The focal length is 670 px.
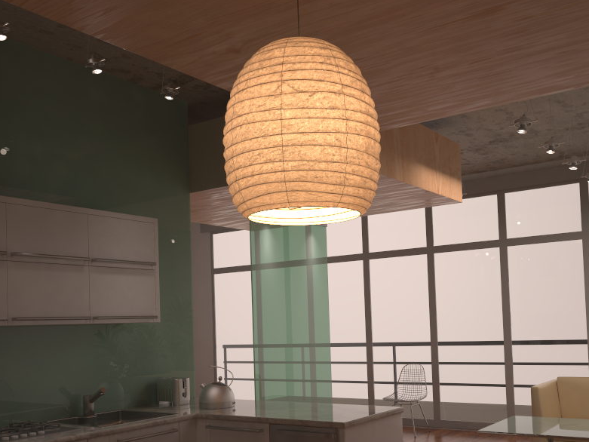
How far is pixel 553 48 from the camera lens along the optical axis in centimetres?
335

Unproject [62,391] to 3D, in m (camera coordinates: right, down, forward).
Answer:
(-1.57, 1.16, 4.47)

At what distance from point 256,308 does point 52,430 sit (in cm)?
268

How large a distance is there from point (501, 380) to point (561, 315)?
1.12 metres

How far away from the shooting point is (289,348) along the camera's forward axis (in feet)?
21.7

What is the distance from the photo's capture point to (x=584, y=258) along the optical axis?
7.91 meters

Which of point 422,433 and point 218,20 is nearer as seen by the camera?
point 218,20

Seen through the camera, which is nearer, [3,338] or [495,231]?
[3,338]

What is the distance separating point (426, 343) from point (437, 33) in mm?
6459

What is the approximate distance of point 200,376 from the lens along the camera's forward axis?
37.4 feet

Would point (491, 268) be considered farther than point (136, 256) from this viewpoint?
Yes

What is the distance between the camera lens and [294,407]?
455 cm

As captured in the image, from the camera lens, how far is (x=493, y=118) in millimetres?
6488

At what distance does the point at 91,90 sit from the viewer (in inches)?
198

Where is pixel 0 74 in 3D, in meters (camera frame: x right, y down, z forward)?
(-1.88, -0.93, 4.46)

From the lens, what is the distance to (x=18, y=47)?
181 inches

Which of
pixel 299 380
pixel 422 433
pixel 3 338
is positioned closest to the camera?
pixel 3 338

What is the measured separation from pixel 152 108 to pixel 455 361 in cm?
536

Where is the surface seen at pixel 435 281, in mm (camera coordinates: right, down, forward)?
(1929, 828, 9017)

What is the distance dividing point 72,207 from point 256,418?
1.77m

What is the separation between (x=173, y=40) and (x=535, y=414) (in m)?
5.01

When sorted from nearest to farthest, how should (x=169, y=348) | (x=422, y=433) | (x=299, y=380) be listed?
1. (x=169, y=348)
2. (x=299, y=380)
3. (x=422, y=433)

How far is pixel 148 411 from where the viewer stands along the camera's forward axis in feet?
15.2
